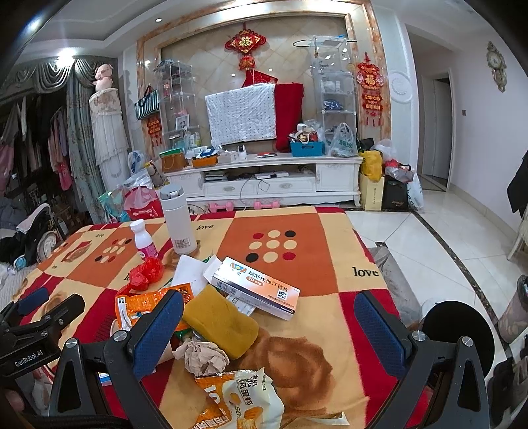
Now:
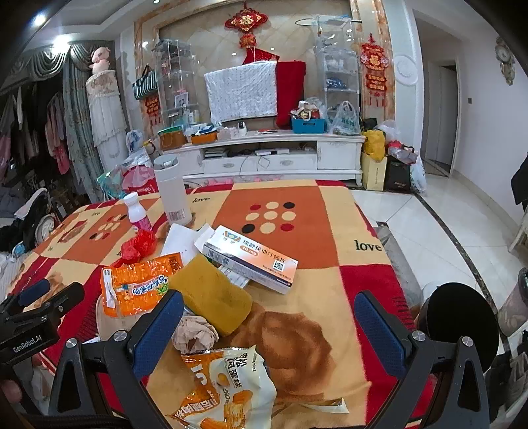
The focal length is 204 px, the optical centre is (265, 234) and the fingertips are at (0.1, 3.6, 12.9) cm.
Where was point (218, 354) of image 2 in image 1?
[230, 376]
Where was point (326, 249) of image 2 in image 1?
[326, 277]
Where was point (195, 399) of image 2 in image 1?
[208, 416]
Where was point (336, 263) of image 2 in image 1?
[335, 290]
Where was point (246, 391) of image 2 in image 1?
[257, 407]
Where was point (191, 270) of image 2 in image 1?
[202, 300]
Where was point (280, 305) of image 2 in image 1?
[284, 330]
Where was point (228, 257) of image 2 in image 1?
[235, 287]
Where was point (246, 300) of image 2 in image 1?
[253, 327]
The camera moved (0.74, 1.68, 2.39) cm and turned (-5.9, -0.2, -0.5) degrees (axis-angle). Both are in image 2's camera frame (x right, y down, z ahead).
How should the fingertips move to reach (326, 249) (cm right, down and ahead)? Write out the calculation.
Same point in image 1: (326, 277)
Lens distortion: small
Without the rotation = (326, 277) rotated by (5.9, 0.2, 0.5) degrees = (325, 256)
Parallax in y = 256 − 249 = 7 px, too small to triangulate
Depth by eye ≈ 35.1 cm
Right of the camera ≈ 10.8 cm
Down from the camera ≈ 2.7 cm
Offset = (right, down, depth) − fingertips = (10.8, 2.7, 35.1) − (0.1, 3.6, 12.9) = (10.7, -0.9, 22.2) cm
Between the fingers? no
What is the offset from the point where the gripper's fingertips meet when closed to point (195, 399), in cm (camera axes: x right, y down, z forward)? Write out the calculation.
Same point in image 1: (208, 416)
Lens distortion: too large to triangulate
Depth by eye ≈ 15.2 cm
Right of the camera ≈ -7.4 cm
Down from the camera ≈ 17.2 cm
Offset = (right, down, depth) − fingertips = (-7.4, 17.2, 15.2) − (0.1, 3.6, 12.9) = (-7.5, 13.6, 2.3) cm
Between the fingers? no
